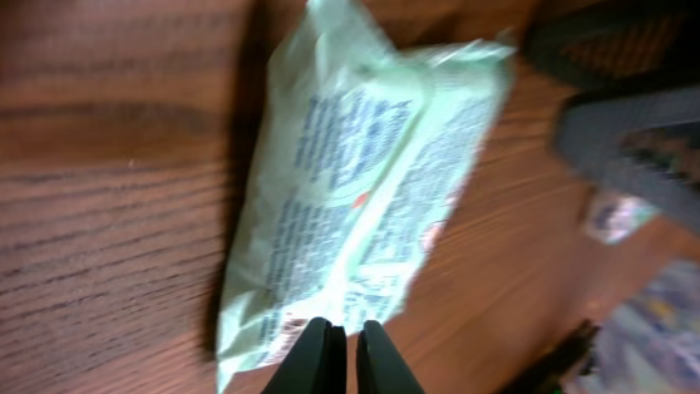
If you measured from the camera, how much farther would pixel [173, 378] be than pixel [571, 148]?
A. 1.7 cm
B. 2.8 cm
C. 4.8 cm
B. 2.8 cm
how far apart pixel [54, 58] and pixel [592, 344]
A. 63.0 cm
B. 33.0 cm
A. 63.0 cm
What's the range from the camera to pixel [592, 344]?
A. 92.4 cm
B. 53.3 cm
B. 53.3 cm
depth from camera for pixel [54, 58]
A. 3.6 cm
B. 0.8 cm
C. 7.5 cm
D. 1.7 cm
C. 7.5 cm
